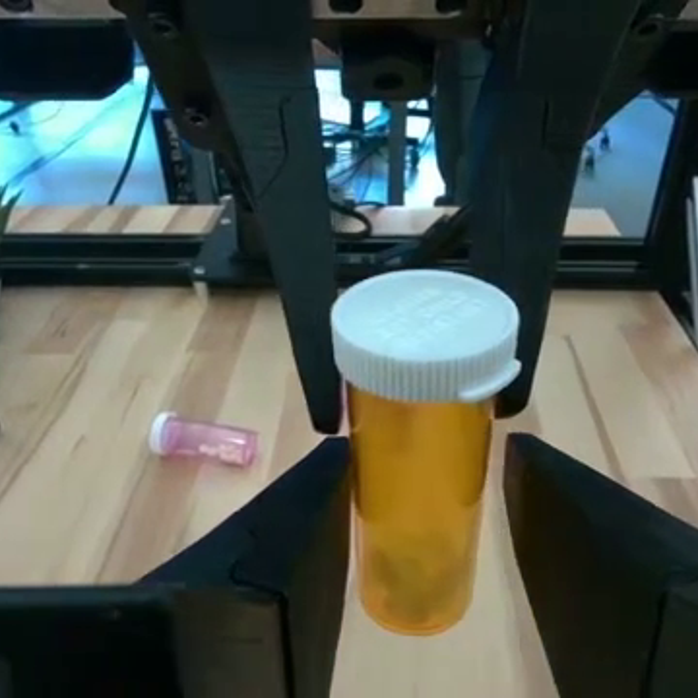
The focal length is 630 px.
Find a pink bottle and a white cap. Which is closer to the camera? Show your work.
Pink bottle: at (181, 437), depth: about 39.6 cm
White cap: at (423, 320), depth: about 8.6 cm
Comparison: 8.6 < 39.6
Answer: white cap
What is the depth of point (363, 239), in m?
0.616
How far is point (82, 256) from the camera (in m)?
0.602
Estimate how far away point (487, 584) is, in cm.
32.7
